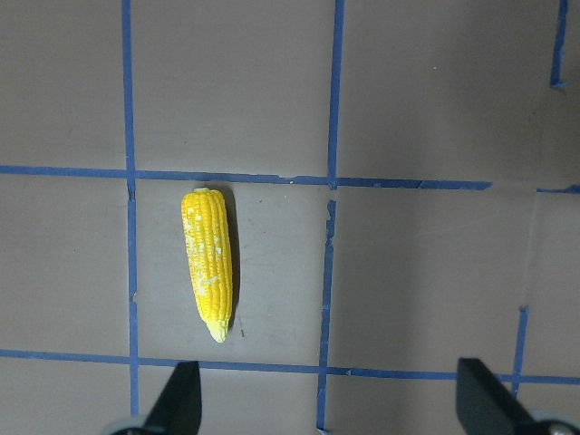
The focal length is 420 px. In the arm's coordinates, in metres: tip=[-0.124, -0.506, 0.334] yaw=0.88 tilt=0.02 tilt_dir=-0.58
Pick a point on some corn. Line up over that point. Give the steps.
Corn: at (208, 248)
Where the gripper would land: (304, 229)
Error right in the image ≈ -0.106 m
Error up in the image ≈ -0.012 m
Image right, in the arm's axes = (cos(yaw), sin(yaw)) = (cos(0.88), sin(0.88)) = (0.637, 0.771)
Image up, in the arm's axes = (-sin(yaw), cos(yaw)) = (-0.771, 0.637)
Move = error right × image right + error up × image up = -0.106 × (0.637, 0.771) + (-0.012) × (-0.771, 0.637) = (-0.058, -0.089) m
New position = tip + move = (-0.124, -0.506) + (-0.058, -0.089) = (-0.182, -0.595) m
Length of the move = √((-0.058)² + (-0.089)²) = 0.106 m
Lined up before moving (within 0.02 m)? 0.106 ≥ 0.02, so no
